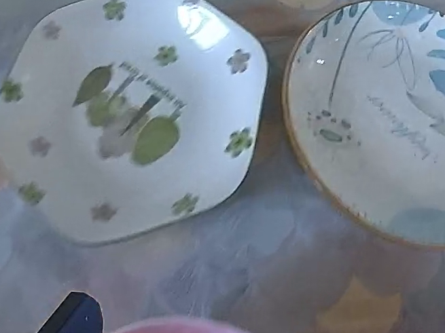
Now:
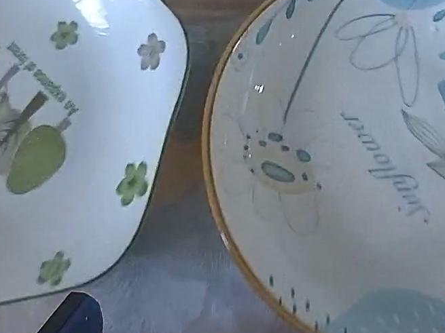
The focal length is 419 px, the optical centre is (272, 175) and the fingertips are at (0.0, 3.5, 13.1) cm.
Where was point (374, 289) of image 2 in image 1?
[407, 208]
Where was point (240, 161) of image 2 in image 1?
[307, 128]
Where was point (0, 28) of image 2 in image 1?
[113, 51]
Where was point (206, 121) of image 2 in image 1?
[285, 102]
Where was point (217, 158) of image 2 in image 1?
[294, 125]
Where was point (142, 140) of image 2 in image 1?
[240, 119]
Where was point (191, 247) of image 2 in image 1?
[277, 189]
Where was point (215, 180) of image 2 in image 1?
[296, 137]
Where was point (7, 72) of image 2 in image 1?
[123, 82]
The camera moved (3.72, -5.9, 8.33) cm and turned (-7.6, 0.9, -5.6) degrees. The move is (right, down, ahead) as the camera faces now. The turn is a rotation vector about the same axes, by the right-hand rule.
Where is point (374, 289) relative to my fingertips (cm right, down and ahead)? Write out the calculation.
In image 1: (407, 208)
Lens distortion: small
Without the rotation = (407, 208) rotated by (7.6, -0.9, 5.6) degrees = (398, 165)
Shift in y = 165 - 289 = -124 px
Pixels from centre = 165 - 175 = -10 px
Depth = (focal length × move down - pixels from centre × move ahead) / shift = (419 × (-5.9) - (-10) × 8.33) / (-124) = (-2472.1 - (-83.3)) / (-124) = -2388.8 / (-124) = 19.3 cm
Right of the camera ≈ 4.9 cm
Down from the camera ≈ 5.5 cm
Offset = (right, down, depth) - fingertips = (4.9, 5.5, 19.3) - (0.0, 3.5, 13.1) = (4.9, 2.0, 6.2) cm
Between the fingers? no
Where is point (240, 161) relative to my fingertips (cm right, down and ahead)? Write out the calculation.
In image 1: (307, 128)
Lens distortion: small
Without the rotation = (307, 128) rotated by (7.6, -0.9, 5.6) degrees = (308, 74)
Shift in y = 74 - 161 = -87 px
Pixels from centre = 74 - 175 = -101 px
Depth = (focal length × move down - pixels from centre × move ahead) / shift = (419 × (-5.9) - (-101) × 8.33) / (-87) = (-2472.1 - (-841.33)) / (-87) = -1630.77 / (-87) = 18.7 cm
Right of the camera = (x - centre x) × depth / focal length = (240 - 272) × 18.7 / 419 = -1.4 cm
Down from the camera = (y - centre y) × depth / focal length = (161 - 175) × 18.7 / 419 = -0.6 cm
Offset = (right, down, depth) - fingertips = (-1.4, -0.6, 18.7) - (0.0, 3.5, 13.1) = (-1.4, -4.1, 5.6) cm
Between the fingers? no
